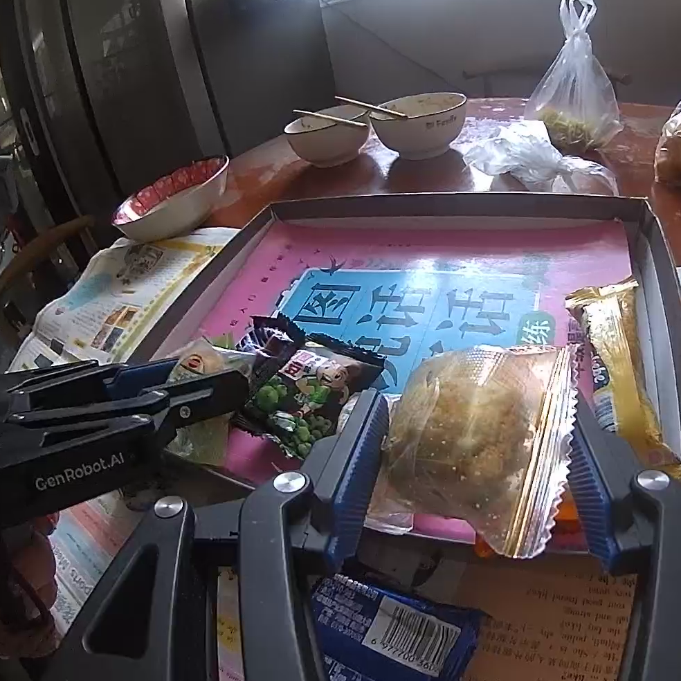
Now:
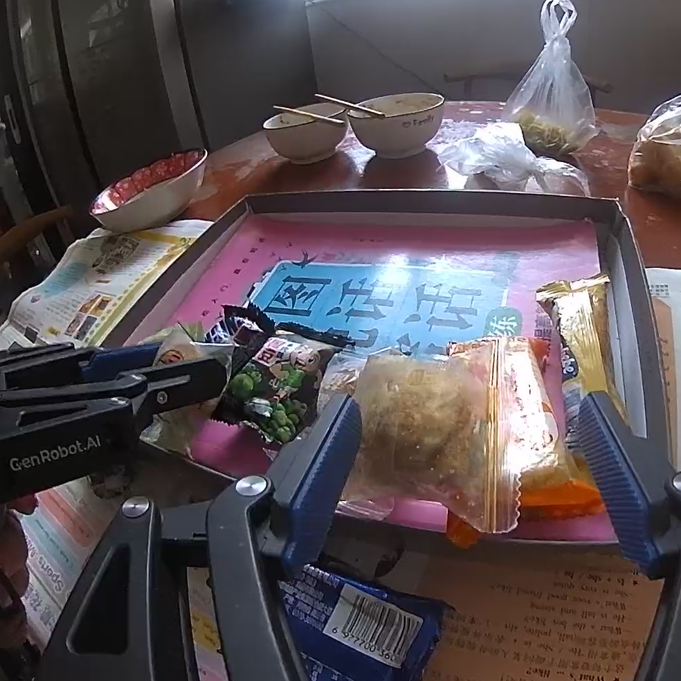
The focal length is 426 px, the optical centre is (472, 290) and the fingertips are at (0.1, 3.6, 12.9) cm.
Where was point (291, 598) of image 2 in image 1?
[330, 610]
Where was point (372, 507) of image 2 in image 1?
[396, 522]
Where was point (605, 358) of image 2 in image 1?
[636, 365]
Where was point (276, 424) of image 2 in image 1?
[298, 440]
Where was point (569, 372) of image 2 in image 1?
[600, 381]
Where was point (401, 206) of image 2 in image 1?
[428, 210]
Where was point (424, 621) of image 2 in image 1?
[462, 630]
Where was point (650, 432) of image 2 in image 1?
out of view
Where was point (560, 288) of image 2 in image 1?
[588, 295]
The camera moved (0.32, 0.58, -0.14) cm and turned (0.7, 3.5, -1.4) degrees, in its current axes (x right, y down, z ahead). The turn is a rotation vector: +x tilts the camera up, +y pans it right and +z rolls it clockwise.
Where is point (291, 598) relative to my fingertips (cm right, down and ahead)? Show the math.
Same point in image 1: (330, 610)
Lens distortion: too large to triangulate
Estimated depth ≈ 10.8 cm
Right of the camera ≈ -6.2 cm
Down from the camera ≈ 10.6 cm
Offset = (right, down, depth) − fingertips = (-6.2, 10.6, 10.8) − (0.1, 3.6, 12.9) = (-6.3, 7.0, -2.1) cm
Between the fingers? no
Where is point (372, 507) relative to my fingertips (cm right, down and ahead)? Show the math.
Same point in image 1: (396, 522)
Lens distortion: too large to triangulate
Estimated depth ≈ 12.5 cm
Right of the camera ≈ -3.3 cm
Down from the camera ≈ 7.2 cm
Offset = (right, down, depth) − fingertips = (-3.3, 7.2, 12.5) − (0.1, 3.6, 12.9) = (-3.4, 3.6, -0.4) cm
Between the fingers? no
